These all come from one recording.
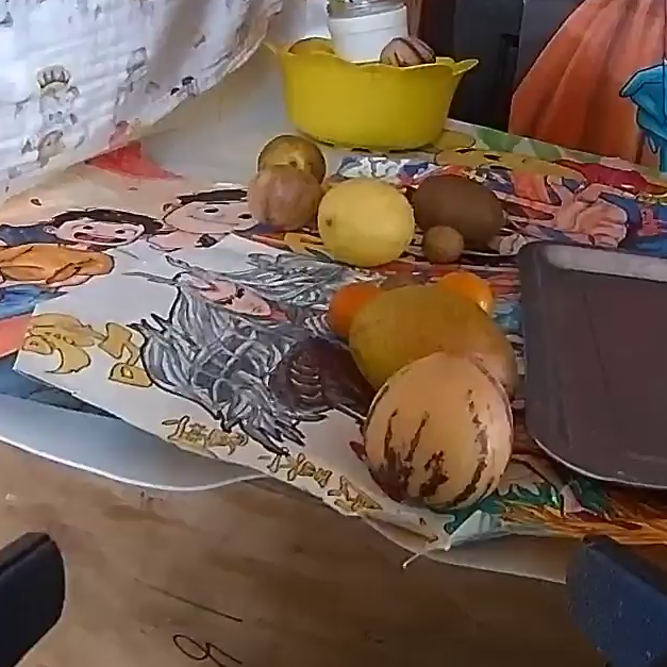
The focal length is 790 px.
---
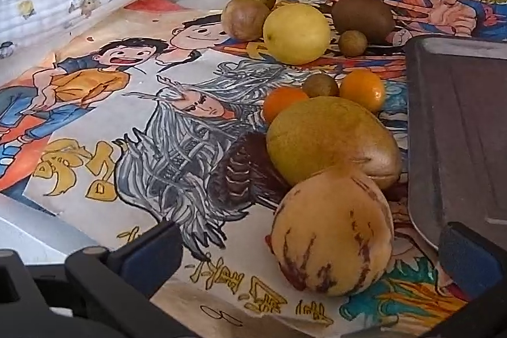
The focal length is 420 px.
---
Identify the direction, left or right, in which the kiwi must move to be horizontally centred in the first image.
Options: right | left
left
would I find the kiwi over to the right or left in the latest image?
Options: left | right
right
